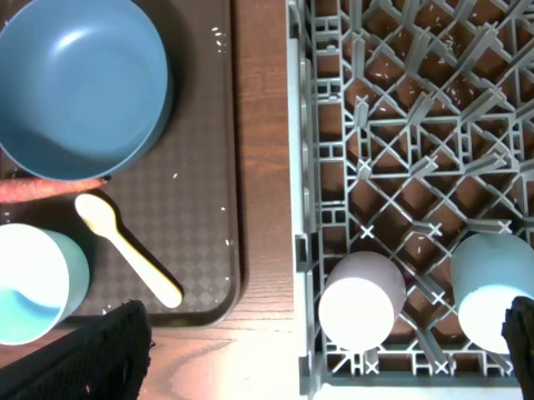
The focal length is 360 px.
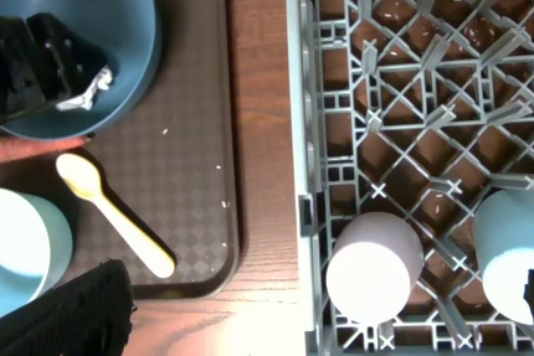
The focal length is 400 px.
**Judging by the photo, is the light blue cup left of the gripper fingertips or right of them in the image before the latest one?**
left

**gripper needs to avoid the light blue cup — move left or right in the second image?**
left

